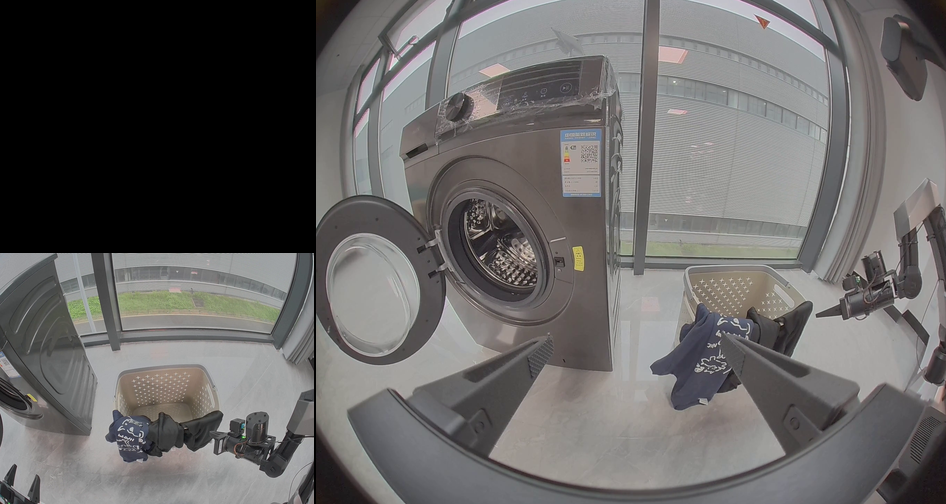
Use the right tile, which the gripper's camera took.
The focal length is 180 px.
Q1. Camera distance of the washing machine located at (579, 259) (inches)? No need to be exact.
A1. About 14 in.

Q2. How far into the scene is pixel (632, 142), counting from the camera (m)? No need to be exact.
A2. That's 0.85 m.

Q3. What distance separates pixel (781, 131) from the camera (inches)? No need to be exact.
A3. Estimated at 32 in.

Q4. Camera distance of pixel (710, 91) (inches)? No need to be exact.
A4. I'd say 29 in.

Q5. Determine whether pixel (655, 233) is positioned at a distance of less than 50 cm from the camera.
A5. No

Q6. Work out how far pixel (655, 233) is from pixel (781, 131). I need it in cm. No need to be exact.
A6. About 113 cm.

